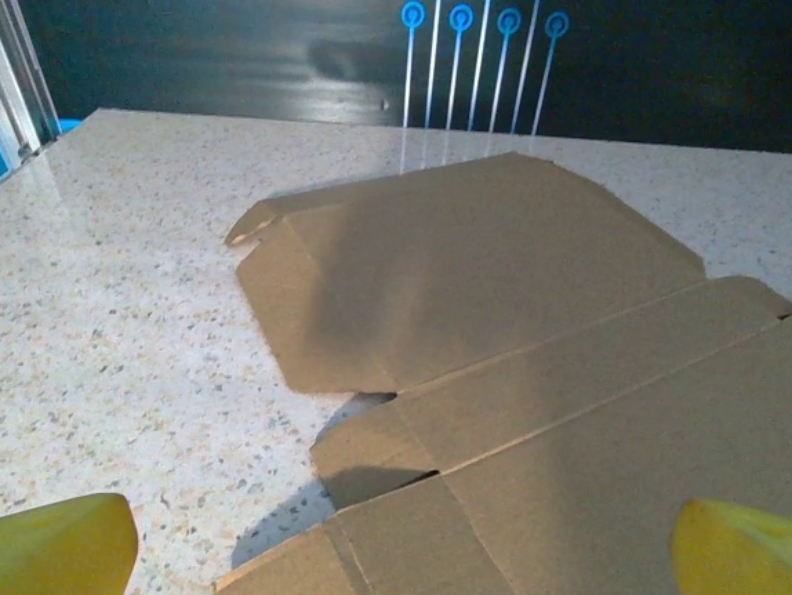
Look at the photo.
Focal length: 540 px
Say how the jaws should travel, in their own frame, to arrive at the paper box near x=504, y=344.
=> 4.7 centimeters to the right, 4.4 centimeters down, 14.9 centimeters forward
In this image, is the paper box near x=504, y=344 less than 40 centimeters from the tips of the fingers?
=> Yes
